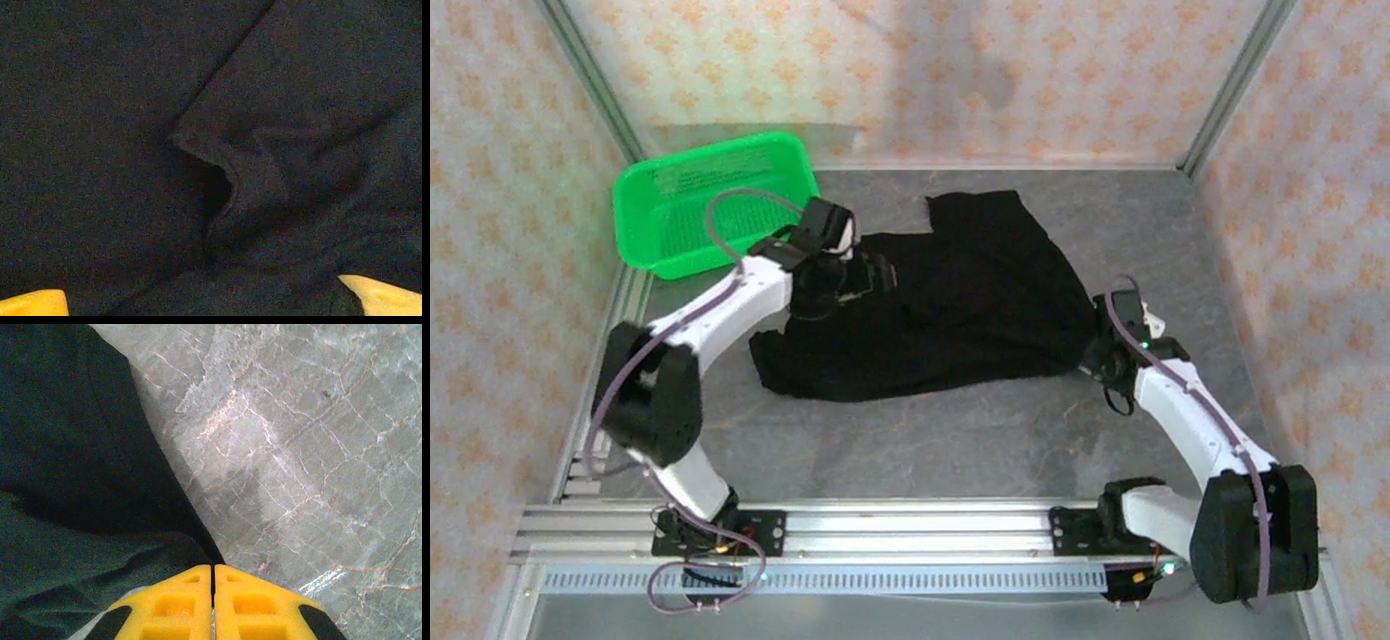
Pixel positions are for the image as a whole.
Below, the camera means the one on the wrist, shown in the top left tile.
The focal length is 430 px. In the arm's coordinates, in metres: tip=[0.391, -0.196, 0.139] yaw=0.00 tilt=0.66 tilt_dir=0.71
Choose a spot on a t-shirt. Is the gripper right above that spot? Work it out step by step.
T-shirt: pixel (122, 97)
Where the gripper would land: (72, 211)
Error right in the image ≈ 0.024 m
Error up in the image ≈ 0.052 m
Image right, in the arm's axes = (cos(yaw), sin(yaw)) = (cos(0.00), sin(0.00)) = (1.000, 0.000)
Image up, in the arm's axes = (-sin(yaw), cos(yaw)) = (0.000, 1.000)
Move = error right * image right + error up * image up = 0.024 * (1.000, 0.000) + 0.052 * (0.000, 1.000) = (0.024, 0.052) m
New position = tip + move = (0.391, -0.196) + (0.024, 0.052) = (0.415, -0.144) m
Distance to move = sqrt(0.024^2 + 0.052^2) = 0.057 m
Lined up (within 0.02 m)? 0.057 >= 0.02, so no
